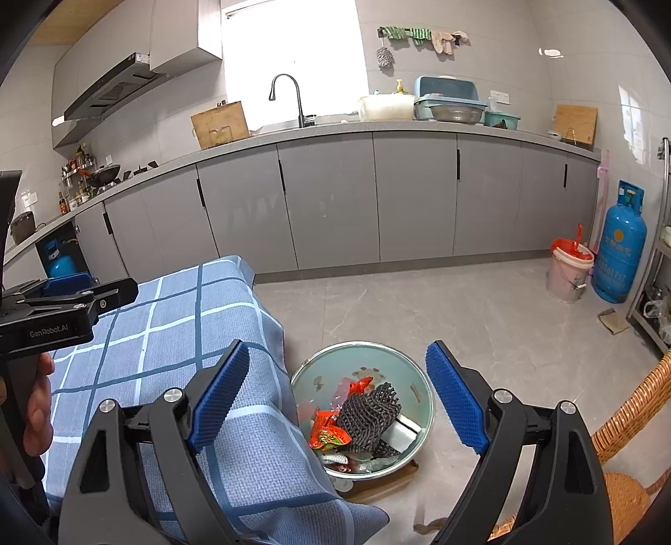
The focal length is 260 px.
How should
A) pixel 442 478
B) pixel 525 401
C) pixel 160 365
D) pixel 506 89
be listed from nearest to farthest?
1. pixel 160 365
2. pixel 442 478
3. pixel 525 401
4. pixel 506 89

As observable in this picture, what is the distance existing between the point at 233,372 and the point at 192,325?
1.088 ft

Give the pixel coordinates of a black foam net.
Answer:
[369,415]

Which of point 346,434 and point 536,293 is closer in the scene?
point 346,434

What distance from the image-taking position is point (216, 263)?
0.558 m

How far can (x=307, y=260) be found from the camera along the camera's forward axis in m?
1.333

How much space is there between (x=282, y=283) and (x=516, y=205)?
54.43 inches

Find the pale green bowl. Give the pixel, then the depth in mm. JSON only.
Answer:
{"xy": [403, 361], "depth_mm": 383}

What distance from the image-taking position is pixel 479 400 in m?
0.070

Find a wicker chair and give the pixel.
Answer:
(638, 403)

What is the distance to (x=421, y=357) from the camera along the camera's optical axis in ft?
2.862

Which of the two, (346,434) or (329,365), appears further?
(329,365)

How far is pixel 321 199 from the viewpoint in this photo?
116.7 cm

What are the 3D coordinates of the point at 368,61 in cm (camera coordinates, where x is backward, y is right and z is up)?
(-123.2, 20.7, 137.3)

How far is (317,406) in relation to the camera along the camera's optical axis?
434 mm

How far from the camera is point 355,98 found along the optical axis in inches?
54.38

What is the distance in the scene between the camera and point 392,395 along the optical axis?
0.375m

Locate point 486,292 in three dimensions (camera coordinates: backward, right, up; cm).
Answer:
(-112.8, 73.9, -8.4)

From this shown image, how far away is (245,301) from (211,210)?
3.210 ft

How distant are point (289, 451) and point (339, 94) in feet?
5.819
